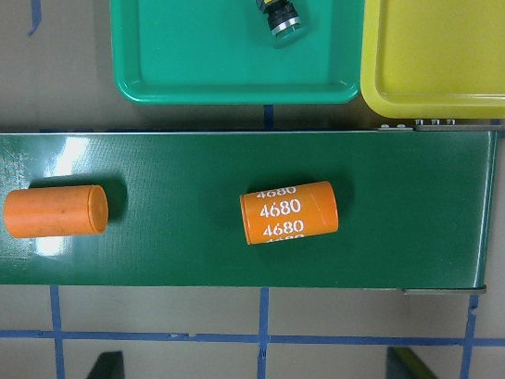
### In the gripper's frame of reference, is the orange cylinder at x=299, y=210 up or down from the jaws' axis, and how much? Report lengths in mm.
27 mm up

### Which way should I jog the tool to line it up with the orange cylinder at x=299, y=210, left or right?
right

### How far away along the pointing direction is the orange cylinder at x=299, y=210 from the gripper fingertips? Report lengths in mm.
221 mm

